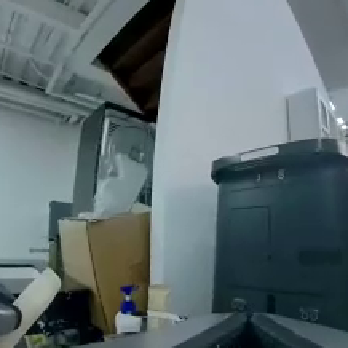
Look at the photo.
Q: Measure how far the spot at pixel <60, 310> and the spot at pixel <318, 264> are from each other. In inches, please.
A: Roughly 35.4 inches
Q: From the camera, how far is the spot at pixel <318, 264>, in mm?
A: Roughly 529 millimeters
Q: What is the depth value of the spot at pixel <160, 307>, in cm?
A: Roughly 46.5 centimeters
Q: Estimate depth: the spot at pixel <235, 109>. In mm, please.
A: Roughly 1343 millimeters
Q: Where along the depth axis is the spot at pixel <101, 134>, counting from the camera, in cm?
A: Roughly 183.2 centimeters
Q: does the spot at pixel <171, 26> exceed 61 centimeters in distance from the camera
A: Yes
